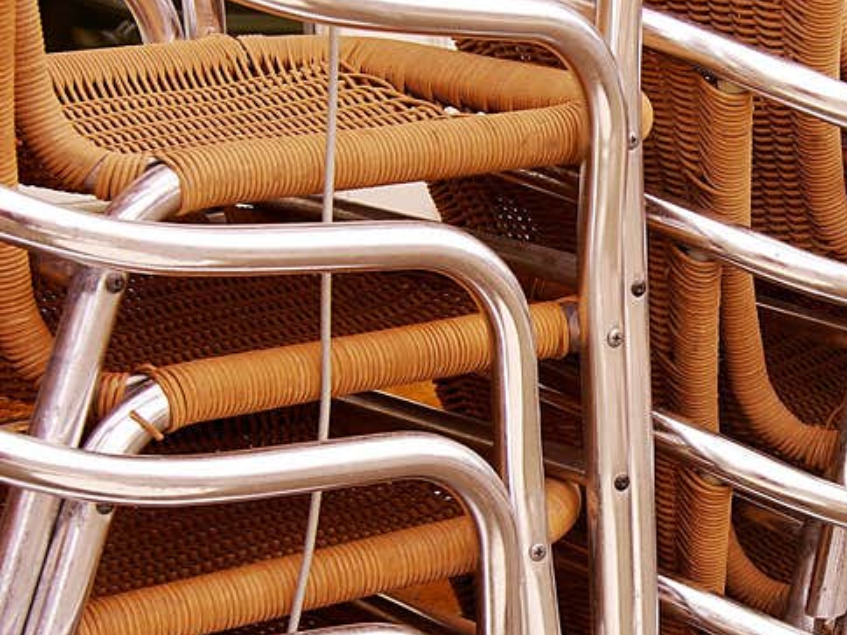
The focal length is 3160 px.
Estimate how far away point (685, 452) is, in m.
1.714
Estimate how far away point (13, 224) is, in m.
1.429
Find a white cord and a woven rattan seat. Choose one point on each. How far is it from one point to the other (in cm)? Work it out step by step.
White cord: at (321, 429), depth ≈ 157.5 cm
Woven rattan seat: at (280, 118), depth ≈ 175.3 cm
Offset across the image ≈ 18.3 cm
Depth offset = 175.3 − 157.5 = 17.8 cm
Straight-line distance = √(offset across the image² + depth offset²) = √(18.3² + 17.8²) = 25.5 cm
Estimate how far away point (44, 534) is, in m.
1.512
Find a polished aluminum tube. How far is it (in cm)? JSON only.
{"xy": [828, 541], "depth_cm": 177.4}
